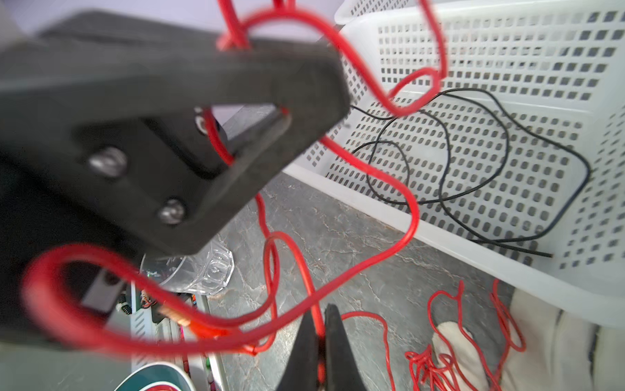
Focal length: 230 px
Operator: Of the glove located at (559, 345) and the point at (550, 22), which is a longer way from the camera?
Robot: The point at (550, 22).
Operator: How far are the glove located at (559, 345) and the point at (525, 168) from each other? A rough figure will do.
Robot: 16 cm.
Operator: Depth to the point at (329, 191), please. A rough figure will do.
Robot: 22 cm.
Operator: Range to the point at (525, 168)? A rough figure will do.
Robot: 24 cm.
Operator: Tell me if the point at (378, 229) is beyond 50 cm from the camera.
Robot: No.
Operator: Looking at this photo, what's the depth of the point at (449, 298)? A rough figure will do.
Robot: 23 cm.
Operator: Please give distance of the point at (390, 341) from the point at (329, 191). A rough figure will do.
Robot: 15 cm.
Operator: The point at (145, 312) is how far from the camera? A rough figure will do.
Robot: 39 cm.
